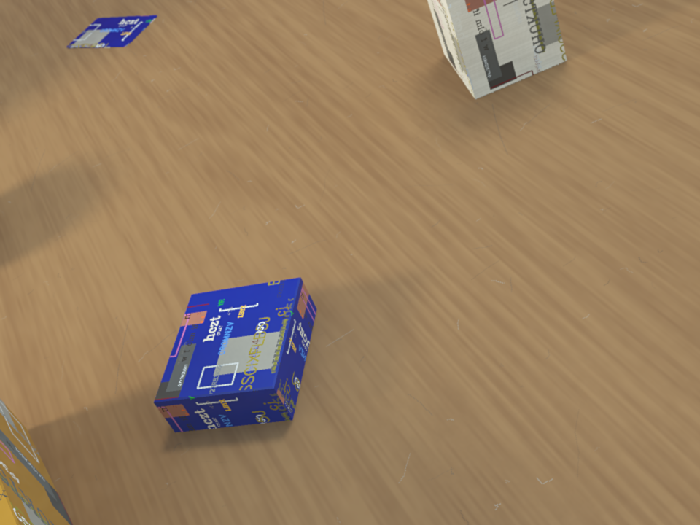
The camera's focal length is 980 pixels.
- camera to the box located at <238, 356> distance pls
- 51.1 cm
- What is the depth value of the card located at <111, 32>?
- 96.0 cm
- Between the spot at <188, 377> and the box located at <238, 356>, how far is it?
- 2.9 cm
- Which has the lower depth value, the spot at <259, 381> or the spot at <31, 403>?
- the spot at <259, 381>
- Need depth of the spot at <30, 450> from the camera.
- 53.2 cm
